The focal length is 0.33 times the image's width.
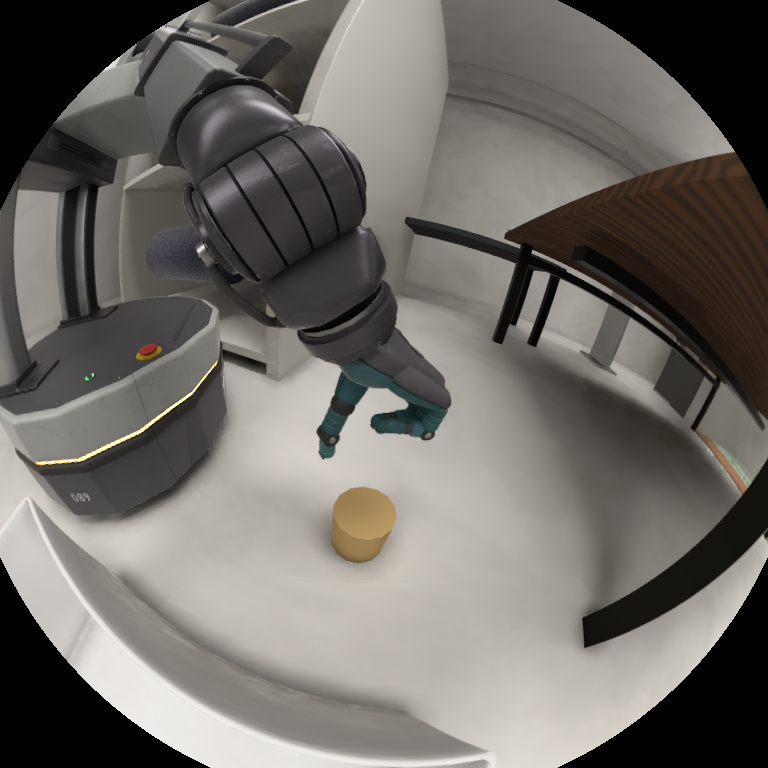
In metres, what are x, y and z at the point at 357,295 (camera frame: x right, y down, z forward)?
(-0.013, -0.044, 0.120)

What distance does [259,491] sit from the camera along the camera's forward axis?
406 millimetres

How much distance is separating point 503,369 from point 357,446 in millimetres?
957

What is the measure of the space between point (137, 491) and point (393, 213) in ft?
5.539

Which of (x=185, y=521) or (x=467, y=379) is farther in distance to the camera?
(x=467, y=379)

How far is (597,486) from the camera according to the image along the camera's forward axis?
0.549 m

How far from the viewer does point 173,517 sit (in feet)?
0.963

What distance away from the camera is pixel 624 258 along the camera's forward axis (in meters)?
0.594

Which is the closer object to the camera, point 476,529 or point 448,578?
point 448,578

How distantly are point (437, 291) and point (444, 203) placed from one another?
130.1 cm

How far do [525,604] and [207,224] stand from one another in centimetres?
58.7

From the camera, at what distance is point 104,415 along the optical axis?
18.5 cm

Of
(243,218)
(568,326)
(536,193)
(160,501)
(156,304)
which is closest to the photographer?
(243,218)

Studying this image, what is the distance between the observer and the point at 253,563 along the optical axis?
28.7 centimetres

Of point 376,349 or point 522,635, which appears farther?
point 522,635

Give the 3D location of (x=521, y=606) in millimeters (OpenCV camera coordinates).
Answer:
(238, 385, 272)

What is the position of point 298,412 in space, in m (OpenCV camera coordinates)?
(-0.221, 0.074, 0.629)

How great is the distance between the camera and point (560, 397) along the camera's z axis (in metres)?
1.071

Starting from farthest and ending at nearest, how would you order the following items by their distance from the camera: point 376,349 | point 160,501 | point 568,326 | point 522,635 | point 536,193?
1. point 568,326
2. point 536,193
3. point 160,501
4. point 522,635
5. point 376,349

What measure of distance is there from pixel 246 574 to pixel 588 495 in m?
0.838

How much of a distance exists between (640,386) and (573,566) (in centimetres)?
337.6

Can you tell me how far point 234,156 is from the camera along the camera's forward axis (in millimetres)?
73

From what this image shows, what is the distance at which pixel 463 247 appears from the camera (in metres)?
3.025
